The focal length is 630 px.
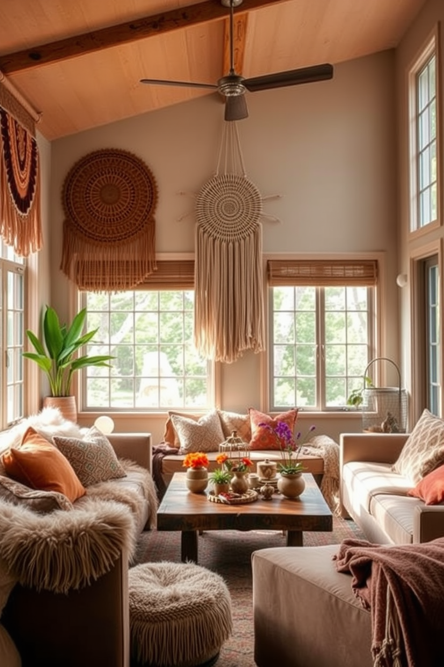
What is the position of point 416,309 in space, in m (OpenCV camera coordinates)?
(1.61, -0.19, 5.23)

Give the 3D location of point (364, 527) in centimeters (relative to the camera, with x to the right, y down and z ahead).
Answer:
(87, 118, 386)

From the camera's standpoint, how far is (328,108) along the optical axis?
5688 mm

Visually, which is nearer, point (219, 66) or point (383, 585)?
point (383, 585)

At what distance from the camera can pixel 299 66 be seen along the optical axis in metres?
5.58

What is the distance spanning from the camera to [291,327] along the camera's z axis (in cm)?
577

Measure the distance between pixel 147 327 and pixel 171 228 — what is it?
3.00 feet

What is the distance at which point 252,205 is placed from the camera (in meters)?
5.61

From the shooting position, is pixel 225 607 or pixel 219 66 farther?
pixel 219 66

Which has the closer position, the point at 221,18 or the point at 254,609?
the point at 254,609

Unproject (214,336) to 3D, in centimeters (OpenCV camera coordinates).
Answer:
(-6, 3, 555)

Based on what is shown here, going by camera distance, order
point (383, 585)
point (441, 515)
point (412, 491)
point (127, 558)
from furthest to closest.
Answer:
1. point (412, 491)
2. point (441, 515)
3. point (127, 558)
4. point (383, 585)

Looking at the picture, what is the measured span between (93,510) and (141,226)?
3.67 metres

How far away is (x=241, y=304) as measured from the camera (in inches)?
220

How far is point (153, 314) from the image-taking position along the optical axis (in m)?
5.77

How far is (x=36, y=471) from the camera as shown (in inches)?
127

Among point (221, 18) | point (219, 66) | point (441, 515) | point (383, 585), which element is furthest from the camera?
point (219, 66)

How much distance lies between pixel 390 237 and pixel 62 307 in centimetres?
299

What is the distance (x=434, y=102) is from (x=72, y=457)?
3616mm

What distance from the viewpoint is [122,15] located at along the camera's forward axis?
13.0 feet

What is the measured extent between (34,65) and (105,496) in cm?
273

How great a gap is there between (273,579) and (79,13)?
10.8ft

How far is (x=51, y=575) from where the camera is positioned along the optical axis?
2.10 m
